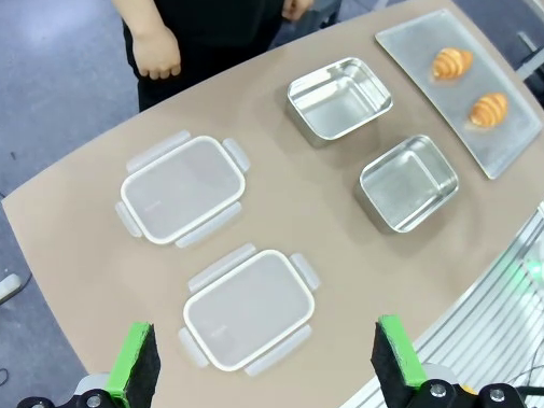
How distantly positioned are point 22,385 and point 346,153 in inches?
57.39

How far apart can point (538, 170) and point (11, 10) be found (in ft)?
8.30

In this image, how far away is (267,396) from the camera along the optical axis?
1.798 ft

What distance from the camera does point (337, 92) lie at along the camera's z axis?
0.74m

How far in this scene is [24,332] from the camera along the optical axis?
126.1cm

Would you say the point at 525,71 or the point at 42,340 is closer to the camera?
the point at 42,340

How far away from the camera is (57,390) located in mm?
1221

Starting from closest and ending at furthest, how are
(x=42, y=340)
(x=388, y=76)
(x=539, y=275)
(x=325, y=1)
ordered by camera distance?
(x=388, y=76) < (x=539, y=275) < (x=42, y=340) < (x=325, y=1)

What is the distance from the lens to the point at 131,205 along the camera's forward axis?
59.8 centimetres

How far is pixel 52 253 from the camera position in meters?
0.56

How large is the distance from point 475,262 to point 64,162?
2.553ft

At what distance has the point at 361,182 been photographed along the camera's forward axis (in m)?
0.63

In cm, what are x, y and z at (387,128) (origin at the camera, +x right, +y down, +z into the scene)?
(22.6, -14.9, 73.7)

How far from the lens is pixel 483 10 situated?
7.799ft

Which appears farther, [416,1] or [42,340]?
[42,340]

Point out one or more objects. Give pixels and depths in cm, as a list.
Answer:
- containers (340, 98): 73.8 cm

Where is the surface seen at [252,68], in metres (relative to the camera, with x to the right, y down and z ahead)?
(-0.037, -0.261, 0.721)

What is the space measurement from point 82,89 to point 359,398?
1676 mm
